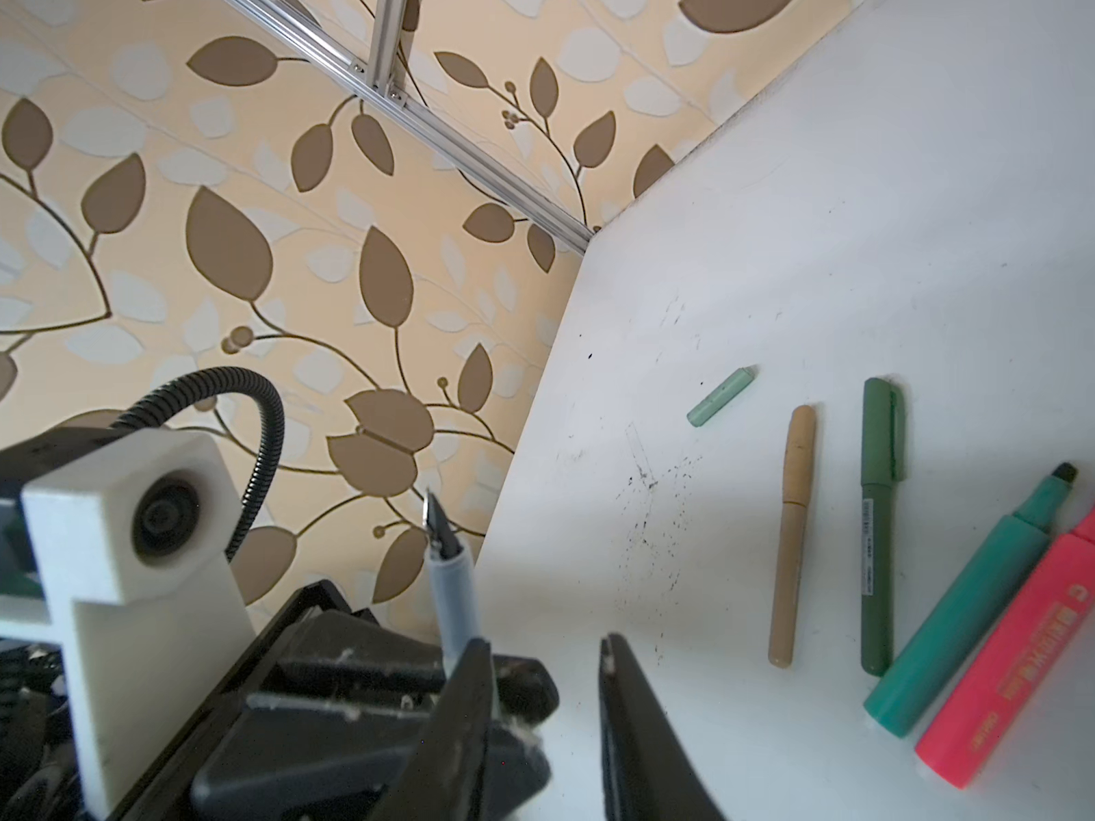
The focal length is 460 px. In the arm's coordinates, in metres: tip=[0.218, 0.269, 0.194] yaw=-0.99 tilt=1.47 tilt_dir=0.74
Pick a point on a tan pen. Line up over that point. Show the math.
Tan pen: pixel (799, 457)
Spot straight below the gripper: (1015, 819)
Error right in the image: about 0.003 m
Error up in the image: about 0.155 m
Image right, in the arm's axes = (cos(yaw), sin(yaw)) = (cos(-0.99), sin(-0.99)) = (0.549, -0.836)
Image up, in the arm's axes = (-sin(yaw), cos(yaw)) = (0.836, 0.549)
Move = error right * image right + error up * image up = 0.003 * (0.549, -0.836) + 0.155 * (0.836, 0.549) = (0.131, 0.083) m
New position = tip + move = (0.218, 0.269) + (0.131, 0.083) = (0.349, 0.352) m
Distance to move = sqrt(0.131^2 + 0.083^2) = 0.155 m
Lined up before moving (within 0.02 m)? 0.155 >= 0.02, so no
